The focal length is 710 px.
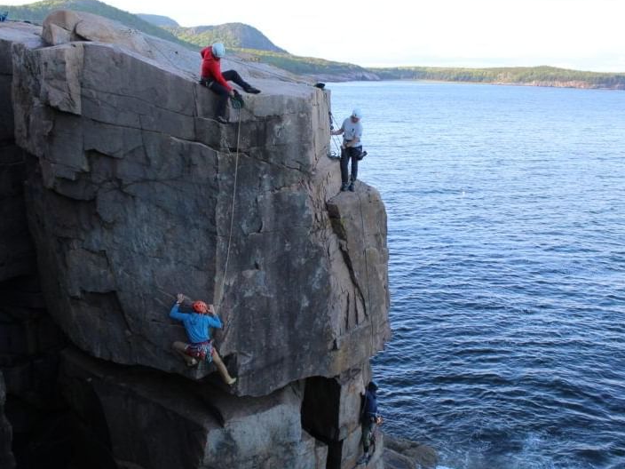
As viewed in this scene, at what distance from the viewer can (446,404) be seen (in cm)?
2892

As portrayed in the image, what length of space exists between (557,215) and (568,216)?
883 mm

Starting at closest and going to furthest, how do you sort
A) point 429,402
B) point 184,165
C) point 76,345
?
point 184,165
point 76,345
point 429,402

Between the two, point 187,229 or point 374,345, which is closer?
point 187,229

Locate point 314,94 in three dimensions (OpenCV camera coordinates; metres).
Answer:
(0.06, -3.50, 17.64)

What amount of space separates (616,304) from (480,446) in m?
16.1

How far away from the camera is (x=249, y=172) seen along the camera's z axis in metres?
15.4

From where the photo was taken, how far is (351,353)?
58.7ft

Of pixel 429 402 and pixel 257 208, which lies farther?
pixel 429 402

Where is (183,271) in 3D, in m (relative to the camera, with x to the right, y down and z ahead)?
(-2.83, 0.80, 15.60)

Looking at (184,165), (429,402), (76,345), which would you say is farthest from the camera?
(429,402)

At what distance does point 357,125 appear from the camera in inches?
768

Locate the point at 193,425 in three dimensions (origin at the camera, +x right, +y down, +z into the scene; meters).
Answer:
(-2.66, 4.29, 16.05)

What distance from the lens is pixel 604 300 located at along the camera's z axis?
1521 inches

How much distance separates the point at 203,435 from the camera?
15.9 m

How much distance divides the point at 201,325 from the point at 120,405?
386 cm

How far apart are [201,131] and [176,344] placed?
461 cm

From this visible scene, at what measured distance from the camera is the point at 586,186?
67.4 m

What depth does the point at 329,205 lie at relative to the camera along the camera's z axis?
57.1 feet

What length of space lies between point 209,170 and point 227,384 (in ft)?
15.5

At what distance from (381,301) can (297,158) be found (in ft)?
16.8

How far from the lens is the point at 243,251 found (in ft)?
51.2
